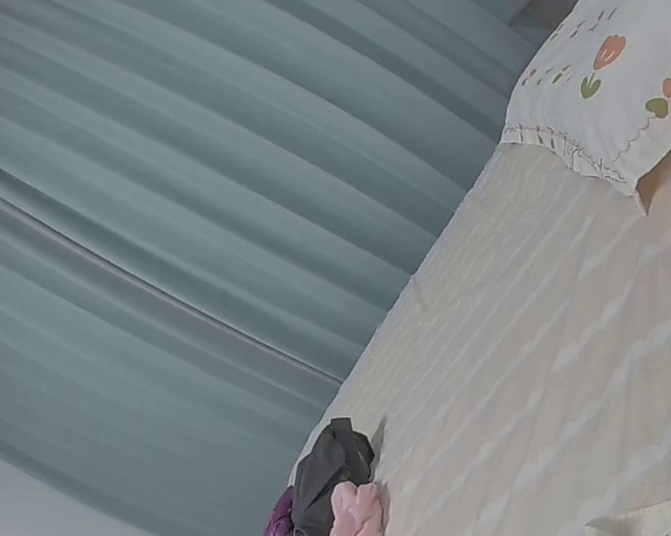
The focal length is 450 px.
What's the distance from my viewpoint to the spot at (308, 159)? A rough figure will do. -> Approximately 165 centimeters.
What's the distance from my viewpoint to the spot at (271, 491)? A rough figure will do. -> Approximately 227 centimeters.
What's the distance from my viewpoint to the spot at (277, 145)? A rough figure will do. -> Approximately 166 centimeters.
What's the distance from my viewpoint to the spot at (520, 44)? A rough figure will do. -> Approximately 142 centimeters.
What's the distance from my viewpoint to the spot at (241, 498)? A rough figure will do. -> Approximately 232 centimeters.
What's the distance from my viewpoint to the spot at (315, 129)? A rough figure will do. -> Approximately 161 centimeters.
